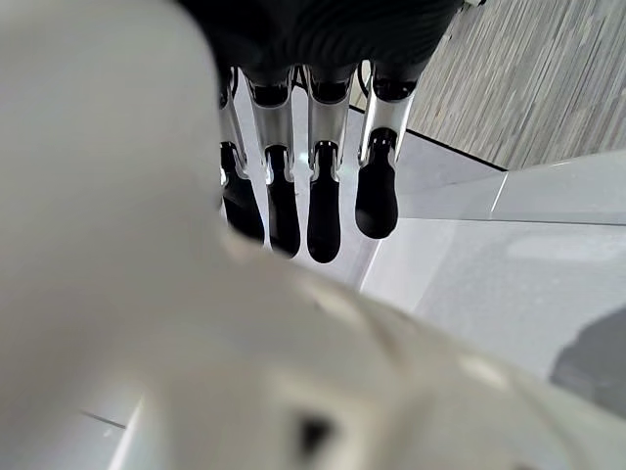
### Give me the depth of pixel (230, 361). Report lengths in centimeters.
10.6

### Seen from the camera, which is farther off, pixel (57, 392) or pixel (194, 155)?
pixel (57, 392)

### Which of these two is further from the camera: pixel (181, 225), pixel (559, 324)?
pixel (559, 324)

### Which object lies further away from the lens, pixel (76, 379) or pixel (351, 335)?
pixel (351, 335)

